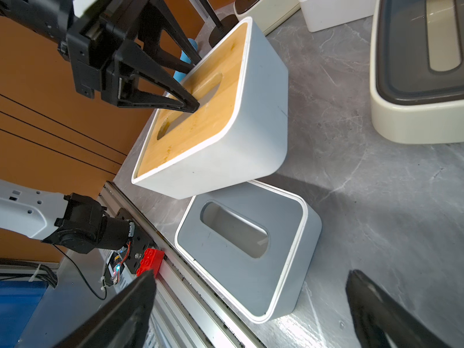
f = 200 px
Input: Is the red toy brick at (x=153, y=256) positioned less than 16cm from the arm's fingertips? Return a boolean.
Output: false
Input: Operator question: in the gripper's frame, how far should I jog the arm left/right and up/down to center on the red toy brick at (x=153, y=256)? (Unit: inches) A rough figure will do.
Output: Go 7in to the left and 8in down.
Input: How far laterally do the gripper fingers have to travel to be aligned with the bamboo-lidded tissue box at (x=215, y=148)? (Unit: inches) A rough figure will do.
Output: 1in to the left, roughly.
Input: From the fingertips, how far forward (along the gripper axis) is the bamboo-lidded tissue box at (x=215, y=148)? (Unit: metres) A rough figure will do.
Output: Roughly 0.06m.
